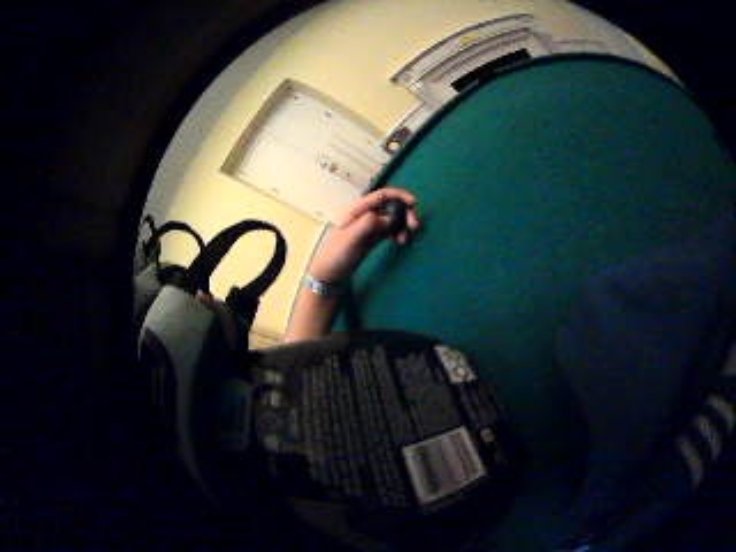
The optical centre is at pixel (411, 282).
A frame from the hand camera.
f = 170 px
Q1. Camera distance of the spot at column 511, row 362?
A1. roughly 8.4 cm

Q2. If you measured from the camera, would the spot at column 557, row 307 or the spot at column 408, row 256 be closer?
A2. the spot at column 557, row 307

Q3. In this picture, how far from the camera is the spot at column 399, row 226?
A3. roughly 21.3 cm

Q4. How far into the scene is the spot at column 541, row 196, counting from the camera?
A4. roughly 10.9 cm

Q5. What's the camera depth reading for the spot at column 396, row 258?
A5. roughly 25.1 cm

Q6. What's the camera depth reading for the spot at column 516, row 348?
A6. roughly 8.5 cm

Q7. Quick check: how far is the spot at column 396, row 258 from the spot at column 511, row 362?
A7. roughly 20.1 cm

